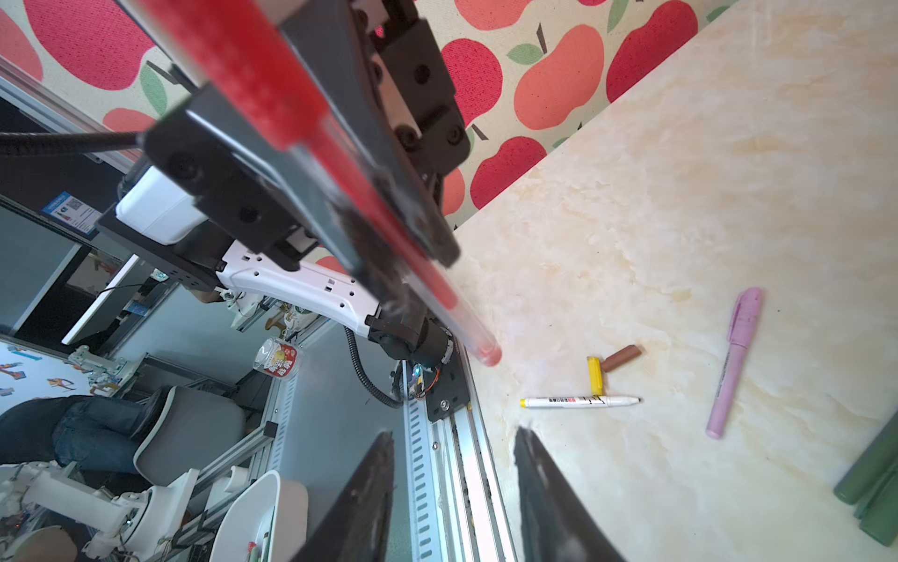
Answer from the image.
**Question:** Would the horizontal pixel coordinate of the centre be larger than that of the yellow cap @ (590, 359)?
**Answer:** no

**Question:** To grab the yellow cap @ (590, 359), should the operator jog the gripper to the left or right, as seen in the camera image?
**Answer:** right

